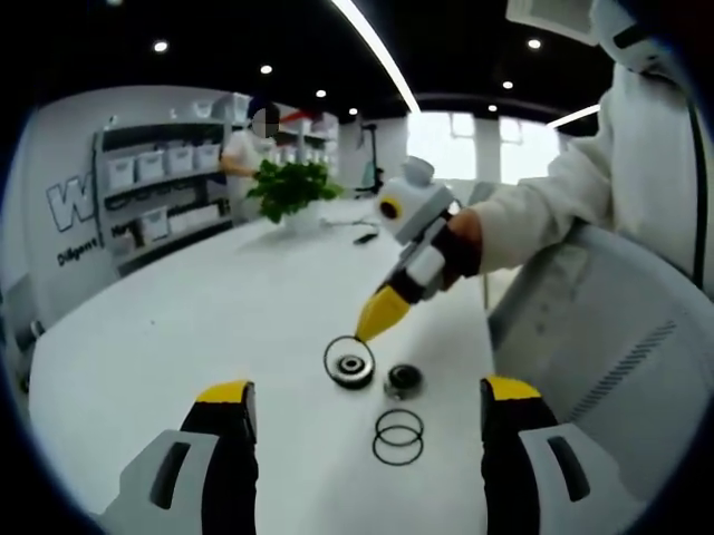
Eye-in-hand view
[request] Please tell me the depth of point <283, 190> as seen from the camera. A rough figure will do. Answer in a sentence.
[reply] The distance between the camera and point <283, 190> comes out to 765 mm.
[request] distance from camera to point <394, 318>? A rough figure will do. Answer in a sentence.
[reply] The distance from the camera to point <394, 318> is 192 mm.
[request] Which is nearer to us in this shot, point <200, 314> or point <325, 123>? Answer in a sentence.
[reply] Between point <325, 123> and point <200, 314>, the nearer to the camera turns out to be point <200, 314>.
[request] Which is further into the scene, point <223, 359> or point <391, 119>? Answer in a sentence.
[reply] Of point <223, 359> and point <391, 119>, the one farther from the camera is point <391, 119>.
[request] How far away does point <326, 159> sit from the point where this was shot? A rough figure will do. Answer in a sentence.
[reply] Relative to the camera, point <326, 159> sits at a depth of 4173 mm.
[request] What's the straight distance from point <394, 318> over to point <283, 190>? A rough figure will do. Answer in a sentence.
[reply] The distance from point <394, 318> to point <283, 190> is 730 mm.
